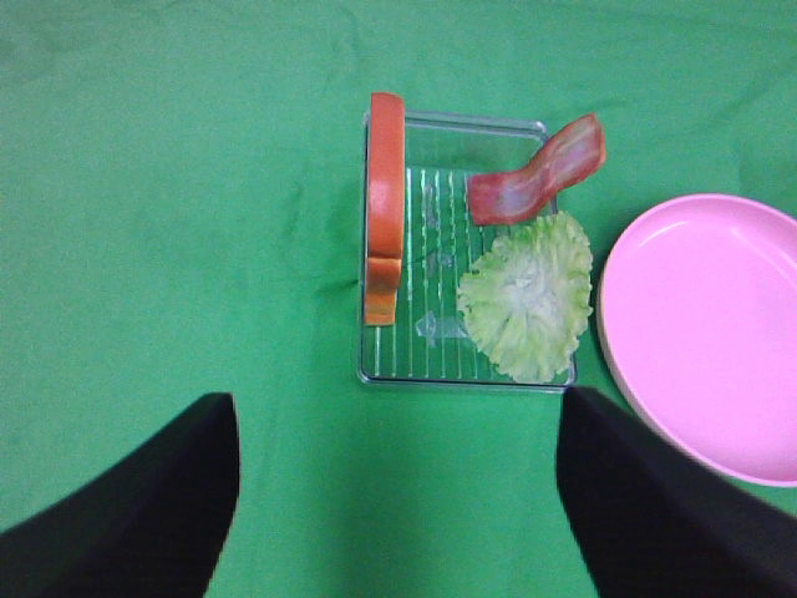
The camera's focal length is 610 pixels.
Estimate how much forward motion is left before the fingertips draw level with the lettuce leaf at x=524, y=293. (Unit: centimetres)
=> 29.1 cm more.
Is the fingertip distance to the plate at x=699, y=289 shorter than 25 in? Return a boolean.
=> true
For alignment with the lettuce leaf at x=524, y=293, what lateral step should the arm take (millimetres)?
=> My estimate is 94 mm right.
